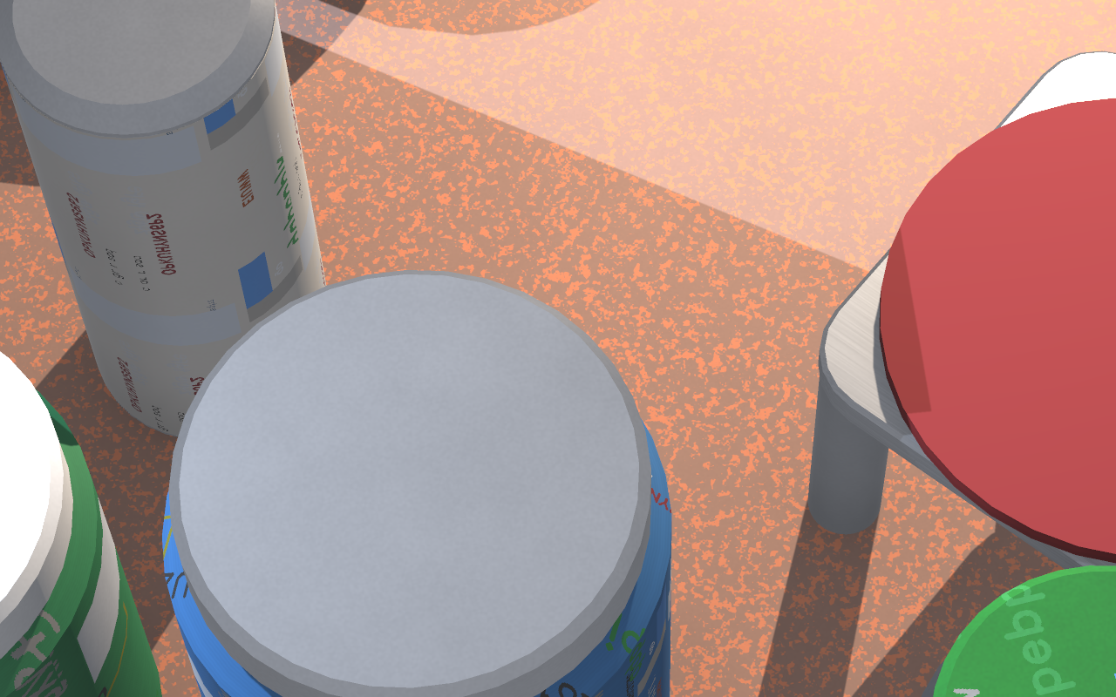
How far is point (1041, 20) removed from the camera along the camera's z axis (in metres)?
0.768

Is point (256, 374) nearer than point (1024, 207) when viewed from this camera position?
Yes

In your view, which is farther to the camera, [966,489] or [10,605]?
[966,489]

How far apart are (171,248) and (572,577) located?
145 millimetres

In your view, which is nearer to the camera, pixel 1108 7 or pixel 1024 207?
pixel 1024 207

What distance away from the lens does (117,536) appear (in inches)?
27.96

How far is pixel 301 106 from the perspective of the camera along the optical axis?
76.2 cm

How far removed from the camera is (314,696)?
0.532 m

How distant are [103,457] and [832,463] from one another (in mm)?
162

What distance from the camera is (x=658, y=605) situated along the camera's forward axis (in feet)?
1.826

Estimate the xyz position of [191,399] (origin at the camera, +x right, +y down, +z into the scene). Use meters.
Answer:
(-0.078, 0.011, 0.699)

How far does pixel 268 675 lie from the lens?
53.5 cm

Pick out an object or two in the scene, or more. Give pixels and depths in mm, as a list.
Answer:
- can (165, 179): 620 mm

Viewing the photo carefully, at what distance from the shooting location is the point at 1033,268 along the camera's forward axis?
0.654m

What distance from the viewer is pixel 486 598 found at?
53.4cm

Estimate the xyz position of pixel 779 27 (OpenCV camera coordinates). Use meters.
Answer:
(0.052, -0.076, 0.769)

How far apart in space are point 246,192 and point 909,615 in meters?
0.172

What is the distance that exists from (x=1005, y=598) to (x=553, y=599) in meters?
0.083
